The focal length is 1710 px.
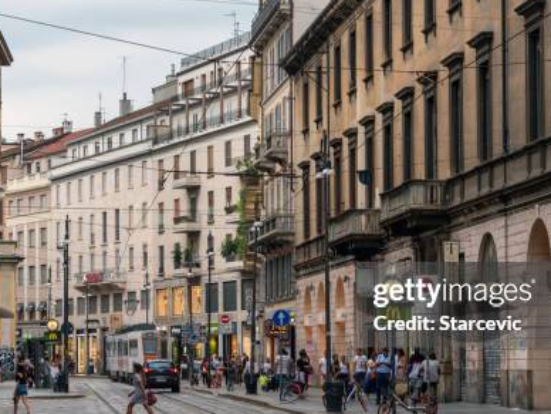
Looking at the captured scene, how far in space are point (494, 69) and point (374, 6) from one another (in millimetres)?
15692

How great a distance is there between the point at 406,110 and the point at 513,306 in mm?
16659

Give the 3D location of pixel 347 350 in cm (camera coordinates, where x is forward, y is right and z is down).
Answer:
(6618, 278, 556)

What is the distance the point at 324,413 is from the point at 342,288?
2333 cm

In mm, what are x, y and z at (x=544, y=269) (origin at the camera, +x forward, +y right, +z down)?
(39395, 6213, 1442)

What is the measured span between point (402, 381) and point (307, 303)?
84.3ft

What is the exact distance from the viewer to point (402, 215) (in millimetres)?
51462

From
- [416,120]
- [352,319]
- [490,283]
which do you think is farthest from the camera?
[352,319]

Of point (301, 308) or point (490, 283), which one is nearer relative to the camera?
point (490, 283)

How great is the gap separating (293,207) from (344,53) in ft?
48.6

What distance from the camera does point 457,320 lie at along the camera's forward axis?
45.4 meters

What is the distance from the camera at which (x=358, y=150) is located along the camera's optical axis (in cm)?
6350

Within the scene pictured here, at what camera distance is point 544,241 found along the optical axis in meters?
42.1

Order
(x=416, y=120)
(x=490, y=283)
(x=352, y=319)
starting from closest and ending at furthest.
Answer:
(x=490, y=283), (x=416, y=120), (x=352, y=319)

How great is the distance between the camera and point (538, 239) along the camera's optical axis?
42176 mm

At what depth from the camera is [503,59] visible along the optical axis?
44.5 metres

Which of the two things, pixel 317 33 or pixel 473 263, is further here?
pixel 317 33

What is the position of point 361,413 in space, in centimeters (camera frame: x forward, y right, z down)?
(4446, 224, 536)

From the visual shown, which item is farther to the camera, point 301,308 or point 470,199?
point 301,308

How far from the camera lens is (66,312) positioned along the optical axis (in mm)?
76951

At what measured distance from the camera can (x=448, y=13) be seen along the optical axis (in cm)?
5015

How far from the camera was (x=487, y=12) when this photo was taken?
46118 mm

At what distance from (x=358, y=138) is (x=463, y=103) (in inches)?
587
